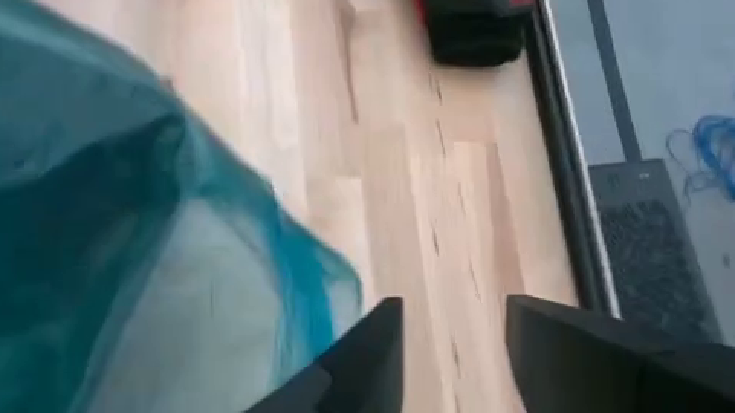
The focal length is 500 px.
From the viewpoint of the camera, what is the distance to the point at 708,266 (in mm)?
1576

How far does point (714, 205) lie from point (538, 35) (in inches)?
63.17

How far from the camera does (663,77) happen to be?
1.78 metres

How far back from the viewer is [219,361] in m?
0.31

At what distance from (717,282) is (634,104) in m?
0.67

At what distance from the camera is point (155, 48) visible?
38.4 centimetres

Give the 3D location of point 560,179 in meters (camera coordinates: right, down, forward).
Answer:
(0.178, -0.025, 0.447)

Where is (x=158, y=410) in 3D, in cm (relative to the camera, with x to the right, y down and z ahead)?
(-12.1, 11.9, 29.1)

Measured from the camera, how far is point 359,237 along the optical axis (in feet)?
1.26

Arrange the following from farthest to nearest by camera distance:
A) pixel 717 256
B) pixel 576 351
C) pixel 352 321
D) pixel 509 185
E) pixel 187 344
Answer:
pixel 717 256, pixel 509 185, pixel 352 321, pixel 187 344, pixel 576 351

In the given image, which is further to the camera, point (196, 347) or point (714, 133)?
point (714, 133)

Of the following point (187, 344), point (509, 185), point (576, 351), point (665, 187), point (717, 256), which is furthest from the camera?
point (717, 256)

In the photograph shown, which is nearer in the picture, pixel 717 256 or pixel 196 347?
pixel 196 347

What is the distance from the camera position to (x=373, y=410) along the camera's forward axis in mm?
70

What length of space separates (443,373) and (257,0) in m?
0.34

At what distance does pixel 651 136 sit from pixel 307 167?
5.465 feet

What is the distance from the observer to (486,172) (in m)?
0.44

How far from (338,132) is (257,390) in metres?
0.20

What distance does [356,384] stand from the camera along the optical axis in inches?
2.68

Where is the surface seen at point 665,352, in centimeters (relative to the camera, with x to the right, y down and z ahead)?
(3.8, 1.9, 6.0)

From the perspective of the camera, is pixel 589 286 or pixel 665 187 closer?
pixel 589 286

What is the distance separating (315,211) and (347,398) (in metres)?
0.32

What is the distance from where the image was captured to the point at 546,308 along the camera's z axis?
0.09 m
